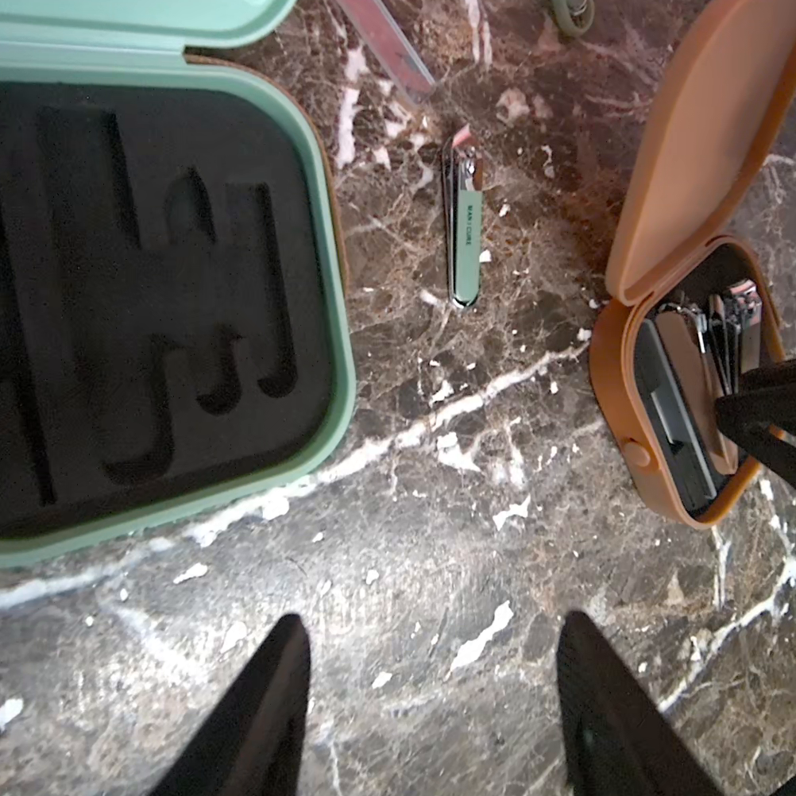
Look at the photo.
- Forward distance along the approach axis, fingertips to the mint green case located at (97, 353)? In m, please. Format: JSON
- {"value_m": 0.057}
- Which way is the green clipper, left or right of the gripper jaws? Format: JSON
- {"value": "right"}
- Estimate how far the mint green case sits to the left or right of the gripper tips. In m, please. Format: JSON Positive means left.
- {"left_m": 0.084}
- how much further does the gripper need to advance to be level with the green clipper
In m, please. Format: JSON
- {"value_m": 0.125}
